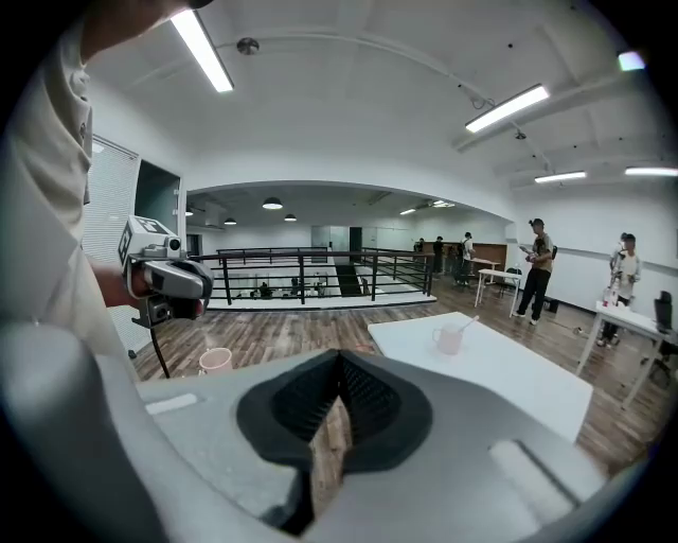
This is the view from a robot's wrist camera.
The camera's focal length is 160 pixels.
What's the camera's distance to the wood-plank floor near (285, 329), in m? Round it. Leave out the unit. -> 2.0
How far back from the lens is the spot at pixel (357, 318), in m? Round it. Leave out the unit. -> 2.4
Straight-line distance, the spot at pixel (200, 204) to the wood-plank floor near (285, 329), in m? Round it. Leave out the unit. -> 5.6
